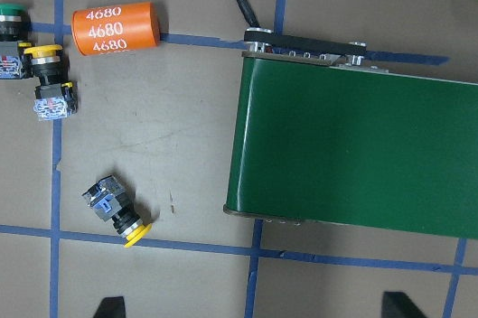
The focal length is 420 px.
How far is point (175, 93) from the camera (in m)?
0.47
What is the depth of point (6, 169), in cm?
49.1
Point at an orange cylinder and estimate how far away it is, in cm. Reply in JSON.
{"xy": [119, 27], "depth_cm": 41.5}
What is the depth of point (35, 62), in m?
0.44
